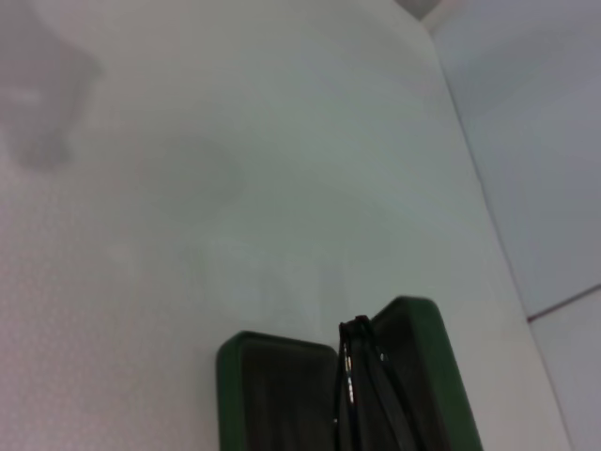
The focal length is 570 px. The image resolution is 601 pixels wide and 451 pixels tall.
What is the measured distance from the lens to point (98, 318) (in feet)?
0.733

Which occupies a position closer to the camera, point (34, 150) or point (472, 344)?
point (34, 150)

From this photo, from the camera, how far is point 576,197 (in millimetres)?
486

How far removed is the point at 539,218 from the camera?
50.3 cm

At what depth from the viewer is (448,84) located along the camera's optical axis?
62.5 cm

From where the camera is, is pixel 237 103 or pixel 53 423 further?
pixel 237 103

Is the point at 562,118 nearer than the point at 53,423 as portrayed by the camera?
No

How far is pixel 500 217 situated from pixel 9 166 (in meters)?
0.425

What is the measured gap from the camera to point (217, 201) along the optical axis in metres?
0.293

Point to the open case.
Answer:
(273, 395)

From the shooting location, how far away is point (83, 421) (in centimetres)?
20.3

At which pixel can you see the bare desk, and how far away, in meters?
[235,140], 0.324 meters

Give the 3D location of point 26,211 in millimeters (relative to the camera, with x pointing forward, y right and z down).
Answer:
(219, -107, -6)

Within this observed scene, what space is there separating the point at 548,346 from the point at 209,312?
0.320 metres

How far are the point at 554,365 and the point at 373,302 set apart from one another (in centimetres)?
20.7

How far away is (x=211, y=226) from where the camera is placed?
11.09 inches

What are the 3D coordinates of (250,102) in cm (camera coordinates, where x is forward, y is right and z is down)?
(35.0, -3.5, -7.6)

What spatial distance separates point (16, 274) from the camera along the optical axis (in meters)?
0.209

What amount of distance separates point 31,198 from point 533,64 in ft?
1.563
